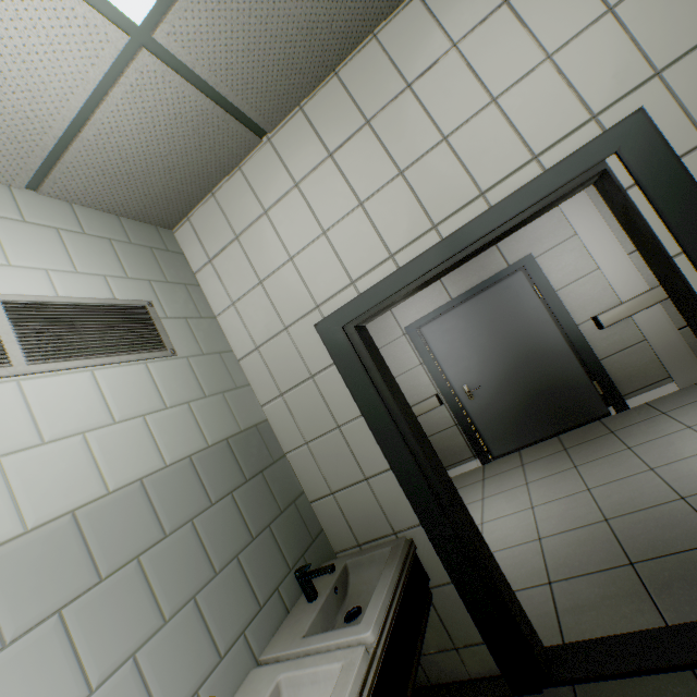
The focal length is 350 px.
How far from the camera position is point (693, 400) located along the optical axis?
3574 millimetres

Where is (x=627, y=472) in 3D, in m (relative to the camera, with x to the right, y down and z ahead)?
(2.42, 1.07, 3.02)

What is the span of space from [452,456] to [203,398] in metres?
4.05

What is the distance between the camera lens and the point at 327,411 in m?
2.06

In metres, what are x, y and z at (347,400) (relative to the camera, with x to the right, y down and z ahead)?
(0.00, 0.30, 2.00)

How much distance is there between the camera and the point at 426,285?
1.93 meters

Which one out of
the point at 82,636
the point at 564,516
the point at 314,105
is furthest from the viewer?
the point at 564,516

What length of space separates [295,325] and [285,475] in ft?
2.98

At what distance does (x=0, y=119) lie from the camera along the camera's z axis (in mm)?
1324

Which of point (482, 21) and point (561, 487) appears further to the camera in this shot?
point (561, 487)

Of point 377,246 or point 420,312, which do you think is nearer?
point 377,246

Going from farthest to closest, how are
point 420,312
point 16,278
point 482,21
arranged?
point 420,312 > point 482,21 > point 16,278

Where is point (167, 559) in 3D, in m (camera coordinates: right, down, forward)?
(-0.70, 0.81, 1.34)

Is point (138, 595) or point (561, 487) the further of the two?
point (561, 487)

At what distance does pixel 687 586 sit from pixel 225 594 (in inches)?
92.8

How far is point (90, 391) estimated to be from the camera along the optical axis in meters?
1.42

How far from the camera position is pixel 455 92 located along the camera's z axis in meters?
1.66

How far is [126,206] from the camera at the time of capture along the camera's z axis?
2.00 meters

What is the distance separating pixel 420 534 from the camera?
6.26 ft

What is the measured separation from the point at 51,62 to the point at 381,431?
2.05 metres

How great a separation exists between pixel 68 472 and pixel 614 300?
5137 millimetres

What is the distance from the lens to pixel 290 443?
2.17 m

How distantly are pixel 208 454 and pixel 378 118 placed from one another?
1916 mm
